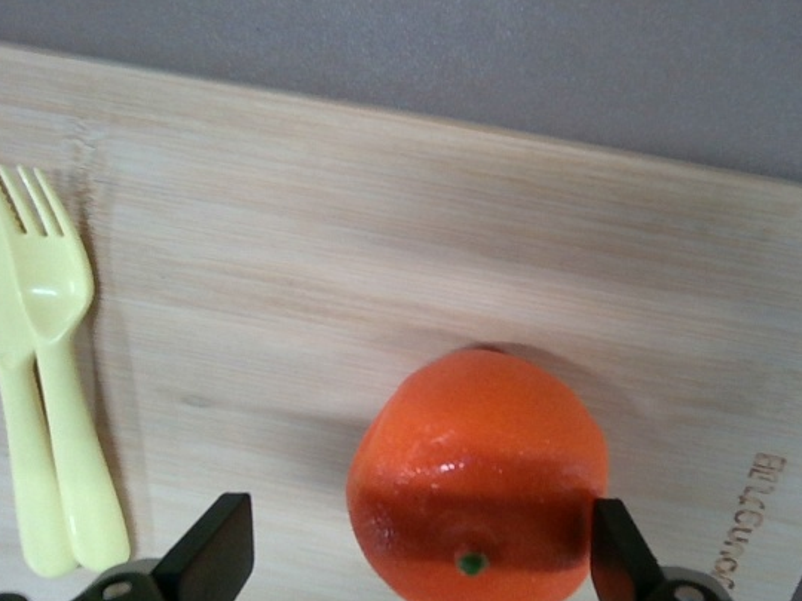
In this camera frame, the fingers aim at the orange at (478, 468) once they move up.
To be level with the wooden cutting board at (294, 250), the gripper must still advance 2.4 centimetres.
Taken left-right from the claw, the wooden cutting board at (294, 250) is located 4.1 centimetres left.
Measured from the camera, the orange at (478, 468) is 14.1 centimetres away.
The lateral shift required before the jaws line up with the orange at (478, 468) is 1.5 centimetres right.
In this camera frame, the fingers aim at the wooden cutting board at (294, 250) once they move up.
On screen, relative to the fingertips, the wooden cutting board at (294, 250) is higher.
